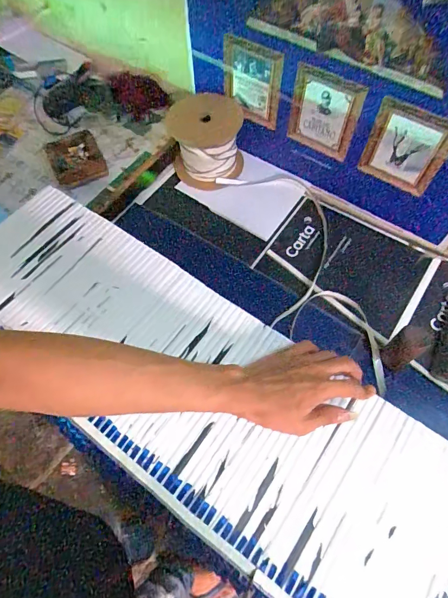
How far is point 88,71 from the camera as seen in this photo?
0.962m

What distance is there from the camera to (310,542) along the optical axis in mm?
373

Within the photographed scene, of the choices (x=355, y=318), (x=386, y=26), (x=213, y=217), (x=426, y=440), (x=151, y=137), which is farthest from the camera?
(x=151, y=137)

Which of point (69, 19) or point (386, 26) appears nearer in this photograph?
point (386, 26)

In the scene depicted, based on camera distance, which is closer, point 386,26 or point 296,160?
point 386,26

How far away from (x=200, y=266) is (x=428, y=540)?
54.8 cm

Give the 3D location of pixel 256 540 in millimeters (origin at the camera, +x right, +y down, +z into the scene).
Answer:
(33, 240, 375)

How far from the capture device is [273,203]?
32.48 inches

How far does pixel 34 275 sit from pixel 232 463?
368 mm

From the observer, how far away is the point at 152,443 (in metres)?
0.421

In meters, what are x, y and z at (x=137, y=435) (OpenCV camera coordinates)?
(-0.098, 0.154, 0.424)

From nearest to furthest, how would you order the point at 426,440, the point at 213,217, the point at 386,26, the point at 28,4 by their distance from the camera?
the point at 426,440 < the point at 386,26 < the point at 213,217 < the point at 28,4

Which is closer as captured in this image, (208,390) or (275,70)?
(208,390)

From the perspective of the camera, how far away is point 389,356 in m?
0.633

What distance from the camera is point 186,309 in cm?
49.9

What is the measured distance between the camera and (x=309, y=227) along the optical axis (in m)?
0.786

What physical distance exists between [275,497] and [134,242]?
0.379 m

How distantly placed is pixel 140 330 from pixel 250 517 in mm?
251

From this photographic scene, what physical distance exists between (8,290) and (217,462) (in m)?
0.369

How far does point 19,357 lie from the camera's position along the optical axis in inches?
12.22

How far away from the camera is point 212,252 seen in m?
0.755

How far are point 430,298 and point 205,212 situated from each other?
463 mm

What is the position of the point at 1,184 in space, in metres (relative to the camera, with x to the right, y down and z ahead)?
(-0.465, -0.240, 0.785)
